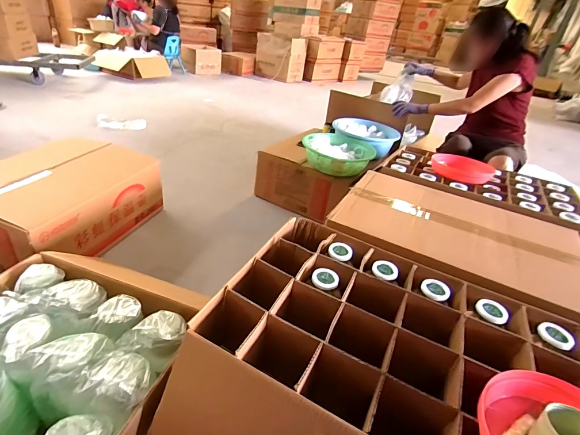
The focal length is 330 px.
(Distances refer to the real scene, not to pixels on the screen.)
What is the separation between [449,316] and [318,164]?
97.6 cm

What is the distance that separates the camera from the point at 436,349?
68.2cm

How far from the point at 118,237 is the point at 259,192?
2.563 ft

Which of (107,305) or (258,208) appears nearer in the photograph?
(107,305)

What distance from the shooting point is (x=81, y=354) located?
2.085ft

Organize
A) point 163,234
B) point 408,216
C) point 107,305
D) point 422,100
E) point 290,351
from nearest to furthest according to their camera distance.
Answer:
point 290,351
point 107,305
point 408,216
point 163,234
point 422,100

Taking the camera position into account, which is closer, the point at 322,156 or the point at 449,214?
the point at 449,214

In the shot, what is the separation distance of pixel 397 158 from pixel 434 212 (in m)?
0.481

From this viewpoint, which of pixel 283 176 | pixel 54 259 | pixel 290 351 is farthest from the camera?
pixel 283 176

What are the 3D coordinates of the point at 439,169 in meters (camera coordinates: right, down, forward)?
(0.626, -0.203, 1.443)

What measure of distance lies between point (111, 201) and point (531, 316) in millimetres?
1288

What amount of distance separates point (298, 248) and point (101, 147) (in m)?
1.084

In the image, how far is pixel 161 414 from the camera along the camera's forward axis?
55.2cm

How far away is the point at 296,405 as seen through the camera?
0.510 metres

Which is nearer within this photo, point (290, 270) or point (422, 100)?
point (290, 270)

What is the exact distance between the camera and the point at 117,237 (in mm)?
1264

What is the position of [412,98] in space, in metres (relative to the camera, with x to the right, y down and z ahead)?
(0.906, -0.892, 2.545)

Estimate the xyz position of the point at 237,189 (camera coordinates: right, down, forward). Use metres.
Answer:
(-0.315, -0.166, 1.928)

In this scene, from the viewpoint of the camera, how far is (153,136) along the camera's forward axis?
224.6 centimetres

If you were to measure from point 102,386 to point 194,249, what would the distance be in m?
0.796

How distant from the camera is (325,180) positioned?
1.646 metres

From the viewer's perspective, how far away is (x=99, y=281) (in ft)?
2.765

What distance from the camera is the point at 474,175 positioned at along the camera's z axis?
1.389 metres
